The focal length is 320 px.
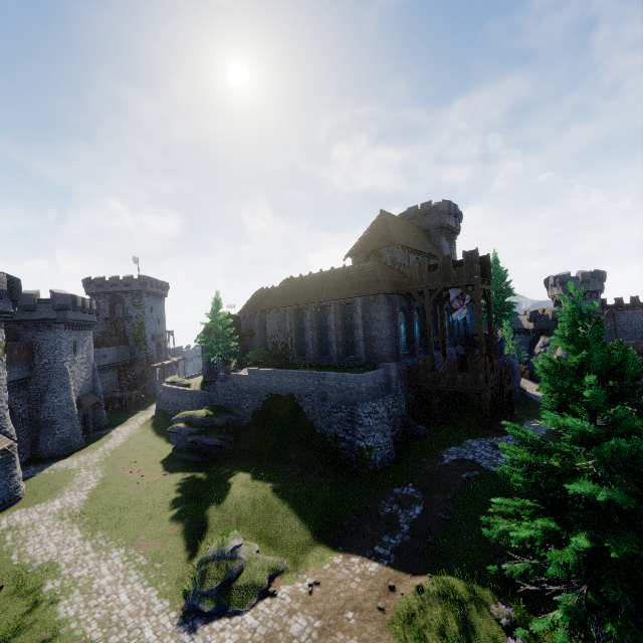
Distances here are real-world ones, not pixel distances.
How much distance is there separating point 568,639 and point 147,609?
50.9 feet

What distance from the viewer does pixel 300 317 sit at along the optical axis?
3294 centimetres

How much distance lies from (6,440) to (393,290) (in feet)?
104

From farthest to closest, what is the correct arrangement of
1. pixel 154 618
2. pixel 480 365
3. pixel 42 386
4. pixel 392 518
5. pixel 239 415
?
pixel 42 386 > pixel 239 415 > pixel 480 365 > pixel 392 518 > pixel 154 618

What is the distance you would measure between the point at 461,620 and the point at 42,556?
2136 cm

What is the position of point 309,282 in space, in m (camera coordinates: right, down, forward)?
(-1.19, -3.99, 33.12)

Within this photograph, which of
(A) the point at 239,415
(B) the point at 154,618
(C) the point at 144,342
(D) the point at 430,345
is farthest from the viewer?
(C) the point at 144,342

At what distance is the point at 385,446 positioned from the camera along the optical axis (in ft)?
69.8

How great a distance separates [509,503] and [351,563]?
8.88m

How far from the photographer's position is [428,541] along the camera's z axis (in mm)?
14750

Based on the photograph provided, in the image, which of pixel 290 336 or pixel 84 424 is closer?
pixel 290 336

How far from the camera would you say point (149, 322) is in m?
63.2

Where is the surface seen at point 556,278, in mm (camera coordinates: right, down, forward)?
(41045, -7471, 56250)

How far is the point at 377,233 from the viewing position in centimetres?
3797

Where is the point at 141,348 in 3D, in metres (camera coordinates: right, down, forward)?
(-34.45, 5.09, 61.41)

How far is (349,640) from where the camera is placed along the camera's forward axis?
453 inches

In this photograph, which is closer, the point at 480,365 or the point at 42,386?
the point at 480,365

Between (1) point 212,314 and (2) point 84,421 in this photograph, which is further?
(2) point 84,421

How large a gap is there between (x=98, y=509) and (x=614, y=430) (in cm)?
2850

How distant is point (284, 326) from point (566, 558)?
1157 inches

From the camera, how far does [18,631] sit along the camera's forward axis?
12984 millimetres

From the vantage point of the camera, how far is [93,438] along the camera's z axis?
126ft

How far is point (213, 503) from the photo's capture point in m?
20.5
